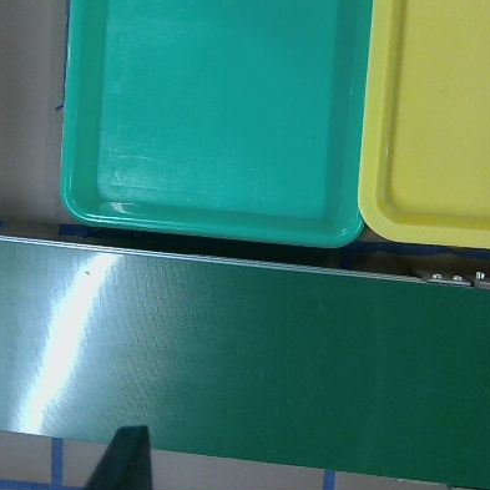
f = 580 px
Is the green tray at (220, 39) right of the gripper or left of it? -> Left.
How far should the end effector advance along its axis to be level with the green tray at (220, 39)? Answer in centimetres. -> ~34.4 centimetres.
